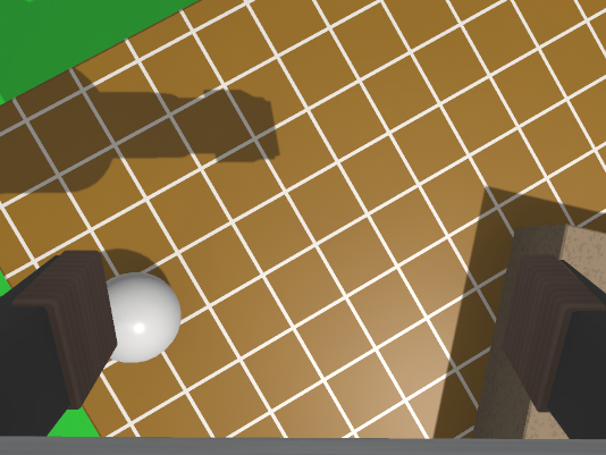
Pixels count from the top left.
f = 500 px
In this image, the depth of the ball located at (142, 316) is roughly 0.22 m.
From where the picture was taken, the point at (153, 11) is about 1.01 m away.
Taking depth into account, the ball located at (142, 316) and the point at (465, 209) are 0.17 m apart.
The distance from the camera to the point at (555, 1) comes out to 0.28 m.
In this image, the depth of the point at (279, 44) is roughly 0.27 m.
From where the picture was taken, the point at (278, 61) is about 0.27 m away.
The camera is separated from the point at (465, 209) by 0.27 m.
